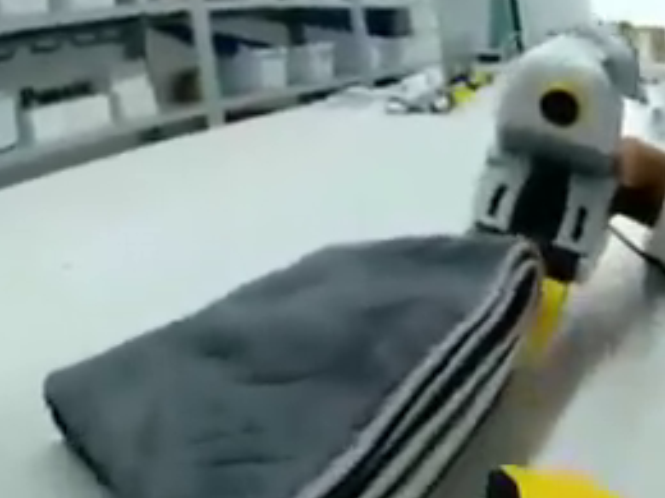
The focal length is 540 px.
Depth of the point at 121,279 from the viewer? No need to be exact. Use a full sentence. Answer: The distance from the camera to the point at 121,279 is 45 centimeters.
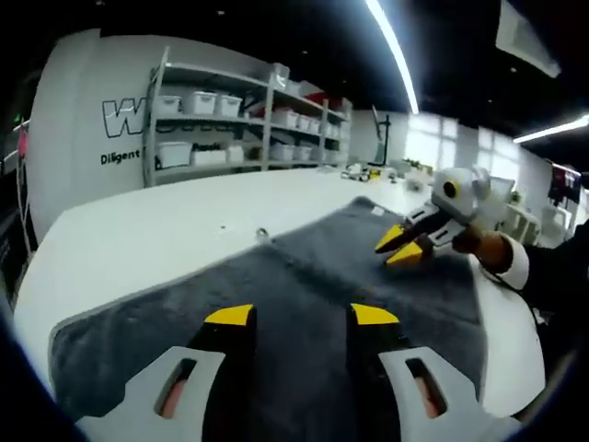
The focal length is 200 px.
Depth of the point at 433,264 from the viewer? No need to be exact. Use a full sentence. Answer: The distance from the camera to the point at 433,264 is 27 centimeters.
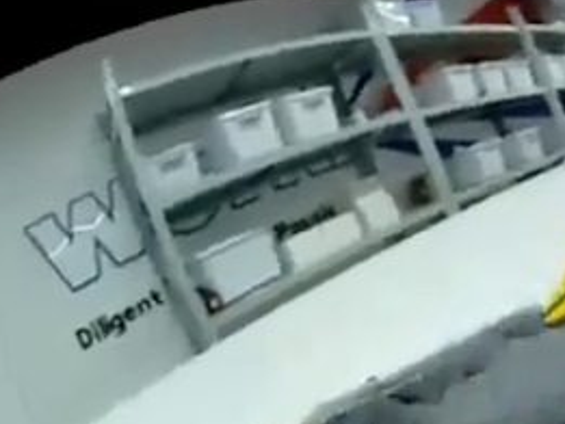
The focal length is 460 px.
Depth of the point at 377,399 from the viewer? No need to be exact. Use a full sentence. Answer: The distance from the camera to the point at 377,399 is 17 centimeters.
